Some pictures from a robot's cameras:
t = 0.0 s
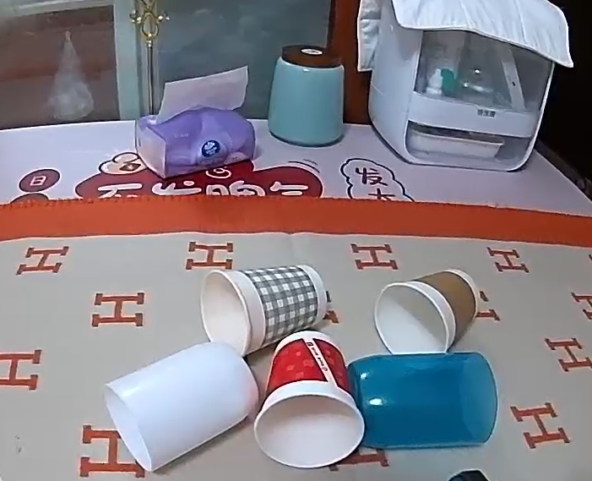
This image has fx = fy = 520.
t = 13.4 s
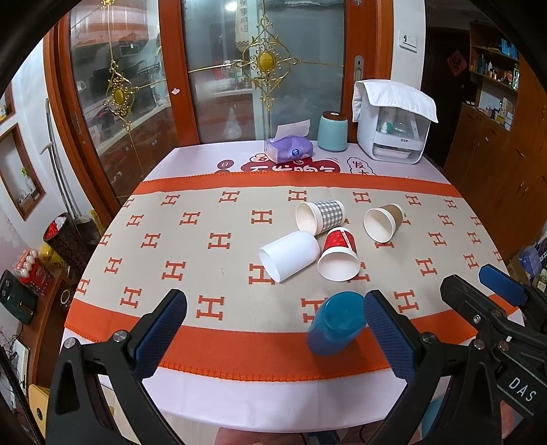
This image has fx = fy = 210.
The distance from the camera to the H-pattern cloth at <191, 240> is 16.7 inches.
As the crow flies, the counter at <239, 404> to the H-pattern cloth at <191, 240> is 12.9 inches.
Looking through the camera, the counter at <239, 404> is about 8.4 inches away.
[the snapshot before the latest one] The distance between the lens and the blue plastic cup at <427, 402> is 13.2 inches.
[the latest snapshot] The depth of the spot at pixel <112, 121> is 30.3 inches.
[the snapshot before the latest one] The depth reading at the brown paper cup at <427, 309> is 16.2 inches.
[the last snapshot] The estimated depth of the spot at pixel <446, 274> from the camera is 13.1 inches.
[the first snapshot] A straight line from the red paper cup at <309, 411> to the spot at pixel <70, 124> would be 26.3 inches long.
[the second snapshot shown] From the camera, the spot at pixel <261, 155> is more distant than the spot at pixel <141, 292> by 13.8 inches.
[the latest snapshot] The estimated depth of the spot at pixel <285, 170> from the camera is 24.0 inches.
